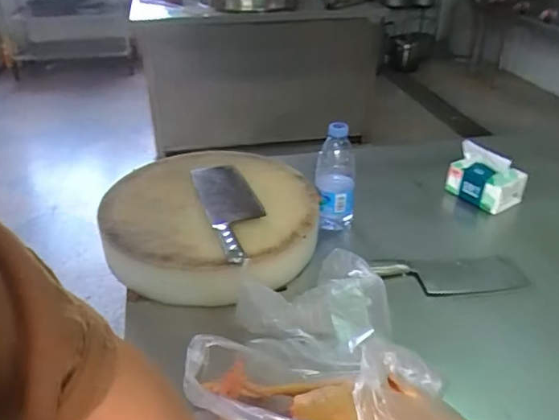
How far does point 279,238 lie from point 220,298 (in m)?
0.129

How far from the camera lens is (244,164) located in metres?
1.006

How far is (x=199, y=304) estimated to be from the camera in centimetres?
79.0

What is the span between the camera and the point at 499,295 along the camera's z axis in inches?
31.78

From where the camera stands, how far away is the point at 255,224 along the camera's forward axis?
84.0cm

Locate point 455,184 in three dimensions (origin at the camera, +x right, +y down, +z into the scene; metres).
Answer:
(0.358, -0.052, 1.046)

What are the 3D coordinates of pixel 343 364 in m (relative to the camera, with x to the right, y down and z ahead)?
(0.083, 0.203, 0.678)

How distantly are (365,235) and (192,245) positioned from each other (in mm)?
396

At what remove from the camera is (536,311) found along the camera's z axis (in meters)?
0.791

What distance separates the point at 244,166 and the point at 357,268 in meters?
0.344

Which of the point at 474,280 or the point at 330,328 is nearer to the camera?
the point at 330,328

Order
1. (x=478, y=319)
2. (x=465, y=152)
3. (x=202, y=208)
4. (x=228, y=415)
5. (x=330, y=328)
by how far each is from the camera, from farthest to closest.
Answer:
(x=465, y=152) > (x=202, y=208) > (x=478, y=319) > (x=330, y=328) > (x=228, y=415)

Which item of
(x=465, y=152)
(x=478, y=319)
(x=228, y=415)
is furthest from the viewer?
(x=465, y=152)

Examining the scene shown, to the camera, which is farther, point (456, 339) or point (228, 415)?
point (456, 339)

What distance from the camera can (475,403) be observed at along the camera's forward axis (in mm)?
834

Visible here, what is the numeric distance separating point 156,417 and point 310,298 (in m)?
0.486

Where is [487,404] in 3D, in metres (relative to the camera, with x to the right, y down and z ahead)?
(0.333, 0.312, 0.827)

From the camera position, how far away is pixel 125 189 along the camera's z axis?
92.4 cm

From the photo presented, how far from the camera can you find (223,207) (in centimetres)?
91.7

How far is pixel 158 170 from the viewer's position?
3.357 feet

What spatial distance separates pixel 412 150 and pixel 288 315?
1.992ft

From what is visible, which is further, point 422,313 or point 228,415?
point 422,313

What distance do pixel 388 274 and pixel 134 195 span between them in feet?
1.507
